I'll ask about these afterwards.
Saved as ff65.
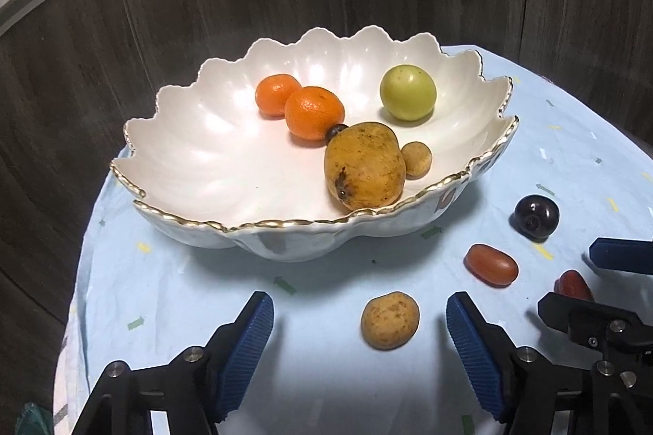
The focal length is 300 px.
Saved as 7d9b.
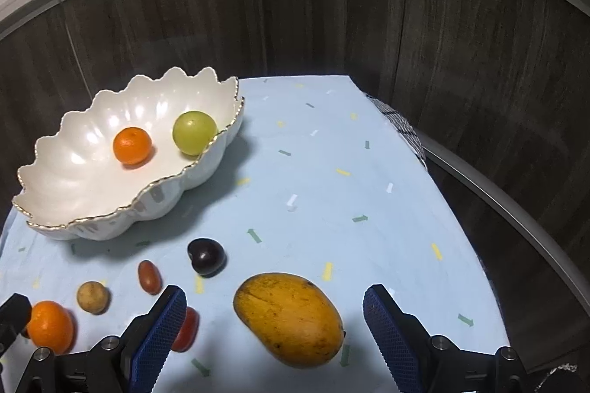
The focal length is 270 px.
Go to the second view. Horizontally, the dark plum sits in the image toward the left.
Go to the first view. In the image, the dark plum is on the right.
